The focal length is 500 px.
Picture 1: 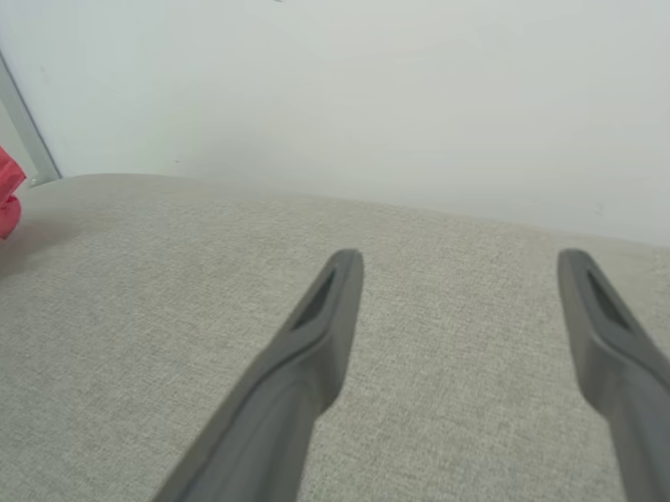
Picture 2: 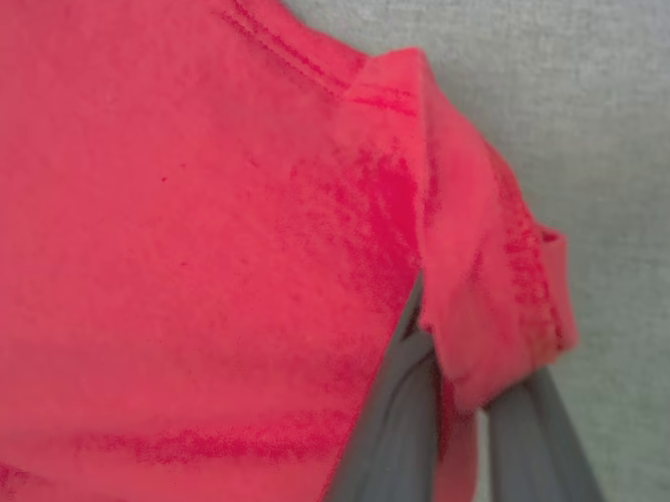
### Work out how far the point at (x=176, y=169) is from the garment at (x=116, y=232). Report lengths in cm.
2.8 centimeters.

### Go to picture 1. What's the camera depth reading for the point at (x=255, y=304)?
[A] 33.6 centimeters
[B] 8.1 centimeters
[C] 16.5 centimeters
[A] 33.6 centimeters

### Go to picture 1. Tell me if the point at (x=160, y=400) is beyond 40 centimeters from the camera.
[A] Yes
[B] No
[B] No

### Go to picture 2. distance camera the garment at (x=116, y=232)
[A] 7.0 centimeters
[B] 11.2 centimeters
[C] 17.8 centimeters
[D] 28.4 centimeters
[C] 17.8 centimeters

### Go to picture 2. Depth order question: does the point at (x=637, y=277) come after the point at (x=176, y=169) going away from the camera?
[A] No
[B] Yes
[A] No

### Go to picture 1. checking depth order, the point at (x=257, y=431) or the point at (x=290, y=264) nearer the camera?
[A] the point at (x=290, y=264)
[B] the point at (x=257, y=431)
[B] the point at (x=257, y=431)

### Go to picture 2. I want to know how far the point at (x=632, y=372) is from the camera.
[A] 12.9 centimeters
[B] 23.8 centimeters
[A] 12.9 centimeters

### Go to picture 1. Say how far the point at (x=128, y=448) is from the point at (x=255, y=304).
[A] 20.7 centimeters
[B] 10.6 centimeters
[B] 10.6 centimeters

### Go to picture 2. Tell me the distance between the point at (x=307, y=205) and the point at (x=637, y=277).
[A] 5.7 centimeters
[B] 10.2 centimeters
[B] 10.2 centimeters

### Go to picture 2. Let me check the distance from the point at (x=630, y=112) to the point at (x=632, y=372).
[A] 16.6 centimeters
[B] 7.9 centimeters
[B] 7.9 centimeters

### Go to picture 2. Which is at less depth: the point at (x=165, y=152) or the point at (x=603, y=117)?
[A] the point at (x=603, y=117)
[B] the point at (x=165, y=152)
[A] the point at (x=603, y=117)

